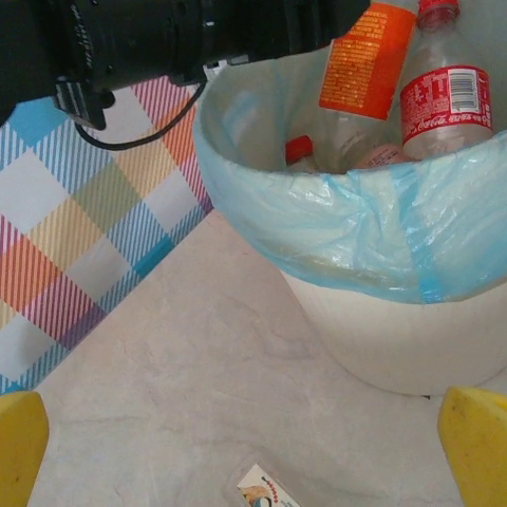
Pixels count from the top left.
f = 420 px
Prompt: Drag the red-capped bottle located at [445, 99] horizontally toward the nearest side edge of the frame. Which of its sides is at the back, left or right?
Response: Left

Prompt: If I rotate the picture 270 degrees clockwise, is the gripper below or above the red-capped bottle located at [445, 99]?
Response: Below

